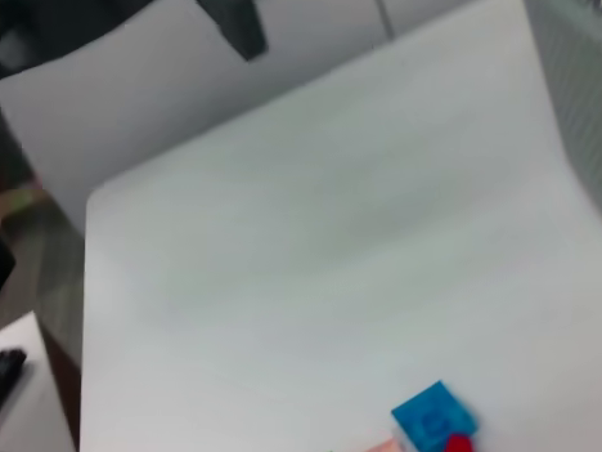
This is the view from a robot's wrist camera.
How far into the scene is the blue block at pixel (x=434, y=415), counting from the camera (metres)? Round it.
approximately 0.39 metres
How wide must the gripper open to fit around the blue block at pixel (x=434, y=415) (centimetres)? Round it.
approximately 3 centimetres
